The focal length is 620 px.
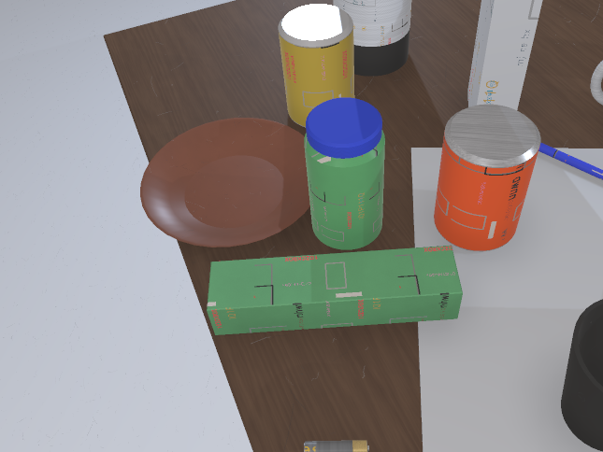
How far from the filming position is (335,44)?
591 millimetres

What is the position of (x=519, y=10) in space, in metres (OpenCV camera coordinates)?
(0.179, -0.177, 0.506)

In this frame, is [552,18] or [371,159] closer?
[371,159]

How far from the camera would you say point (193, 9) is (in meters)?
2.071

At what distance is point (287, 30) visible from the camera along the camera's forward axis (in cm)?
60.2

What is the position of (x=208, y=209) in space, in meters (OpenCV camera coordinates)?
(-0.090, -0.016, 0.601)

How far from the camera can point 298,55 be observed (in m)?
0.601

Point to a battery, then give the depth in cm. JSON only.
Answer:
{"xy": [336, 448], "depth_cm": 43.4}

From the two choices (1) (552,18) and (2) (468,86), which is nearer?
(2) (468,86)

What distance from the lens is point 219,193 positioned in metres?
0.614

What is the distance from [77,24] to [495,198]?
75.36 inches

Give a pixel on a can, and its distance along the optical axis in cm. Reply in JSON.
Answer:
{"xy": [484, 176], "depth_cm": 47.2}

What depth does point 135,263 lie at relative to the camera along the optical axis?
1.384m

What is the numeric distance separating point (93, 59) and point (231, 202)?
1514 millimetres

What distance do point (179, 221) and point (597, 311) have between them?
14.21 inches

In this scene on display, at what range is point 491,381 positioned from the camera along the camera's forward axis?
46.5 cm

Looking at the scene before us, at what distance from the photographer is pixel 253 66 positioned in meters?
0.756

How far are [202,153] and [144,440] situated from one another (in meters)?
0.680

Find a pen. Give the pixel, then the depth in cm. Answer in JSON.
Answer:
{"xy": [581, 165], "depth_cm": 59.3}

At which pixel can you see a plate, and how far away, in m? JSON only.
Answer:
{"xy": [227, 182], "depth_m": 0.623}
